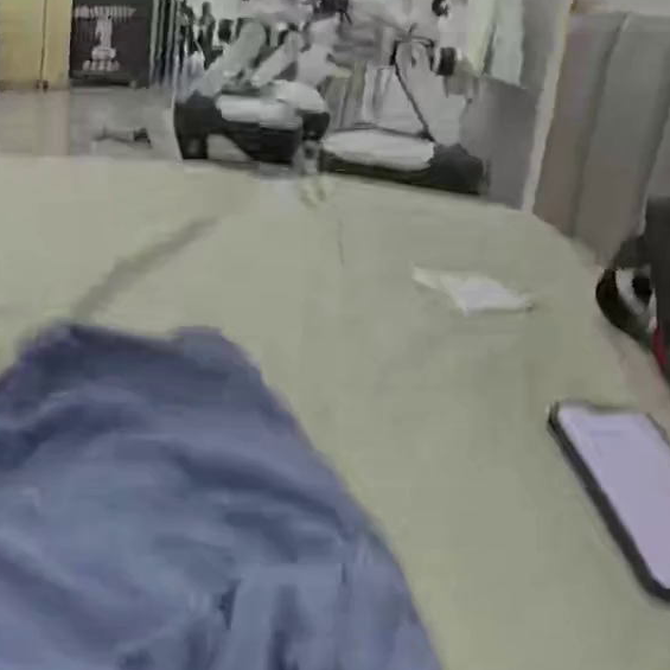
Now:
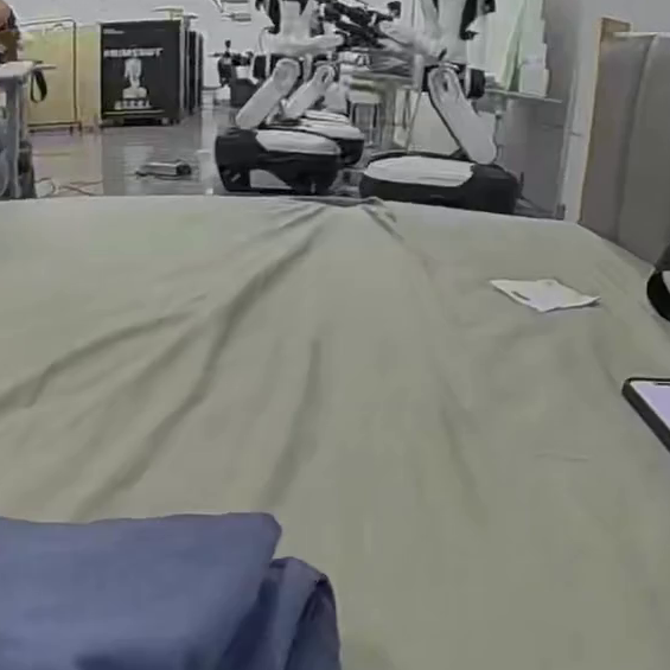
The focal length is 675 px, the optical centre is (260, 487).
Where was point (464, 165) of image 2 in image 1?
[426, 145]
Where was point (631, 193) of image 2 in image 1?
[591, 181]
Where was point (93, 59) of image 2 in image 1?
[63, 17]
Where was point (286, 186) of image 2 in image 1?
[244, 157]
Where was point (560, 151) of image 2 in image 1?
[529, 138]
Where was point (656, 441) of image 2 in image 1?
[582, 496]
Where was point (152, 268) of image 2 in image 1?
[23, 243]
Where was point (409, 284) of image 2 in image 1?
[315, 271]
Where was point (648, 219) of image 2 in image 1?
[608, 212]
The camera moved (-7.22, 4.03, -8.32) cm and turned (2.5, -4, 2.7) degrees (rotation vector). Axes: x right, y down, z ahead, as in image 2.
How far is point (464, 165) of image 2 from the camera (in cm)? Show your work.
Match in image 1: (426, 145)
Lens distortion: too large to triangulate
Depth ≈ 270.0 cm
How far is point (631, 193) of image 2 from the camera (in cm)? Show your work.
Match in image 1: (591, 181)
Lens distortion: too large to triangulate
Depth ≈ 85.4 cm
